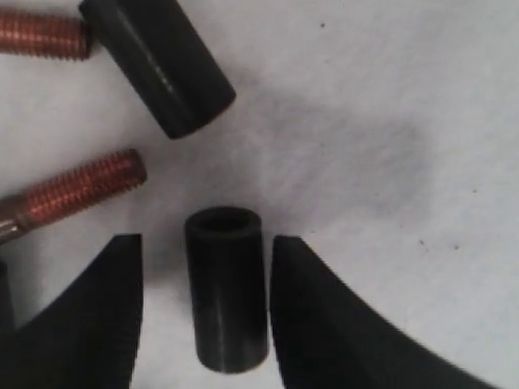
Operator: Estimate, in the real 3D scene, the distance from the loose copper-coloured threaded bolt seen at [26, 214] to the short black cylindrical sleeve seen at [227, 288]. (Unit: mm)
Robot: about 46 millimeters
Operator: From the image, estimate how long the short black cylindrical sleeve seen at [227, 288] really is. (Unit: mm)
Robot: about 36 millimeters
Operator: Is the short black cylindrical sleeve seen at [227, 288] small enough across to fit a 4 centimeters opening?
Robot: yep
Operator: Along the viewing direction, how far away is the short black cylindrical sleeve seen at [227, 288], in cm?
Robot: about 10.9 centimeters
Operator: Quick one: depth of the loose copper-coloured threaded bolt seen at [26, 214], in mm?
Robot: about 112 millimeters
